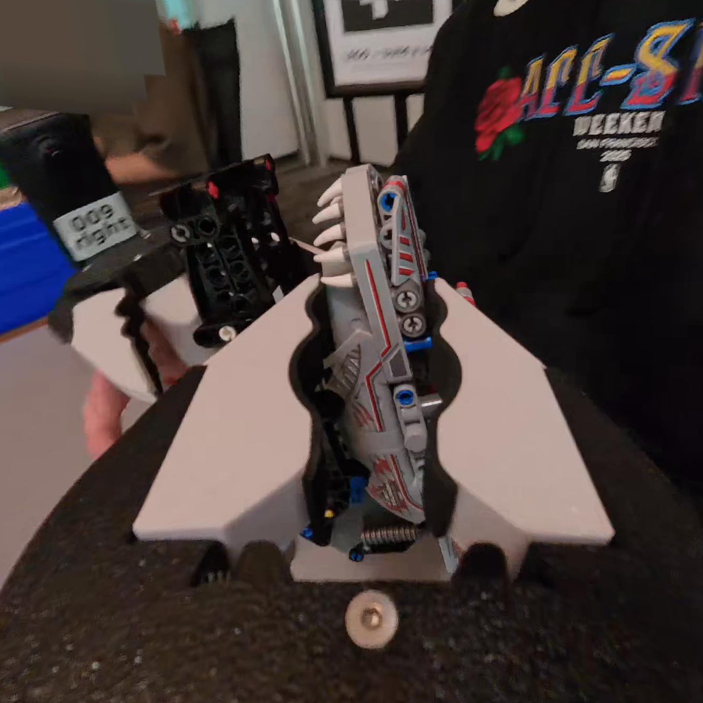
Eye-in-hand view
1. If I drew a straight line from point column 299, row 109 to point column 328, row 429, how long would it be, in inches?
Somewhere around 163.7 inches.
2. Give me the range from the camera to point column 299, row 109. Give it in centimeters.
Approximately 366.7 centimeters.
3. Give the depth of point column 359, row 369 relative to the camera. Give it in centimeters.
Around 13.1 centimeters.
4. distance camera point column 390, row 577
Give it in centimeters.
Somewhere near 26.0 centimeters.
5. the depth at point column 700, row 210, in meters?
Its depth is about 0.226 meters.
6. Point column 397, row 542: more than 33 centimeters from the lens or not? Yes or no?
No
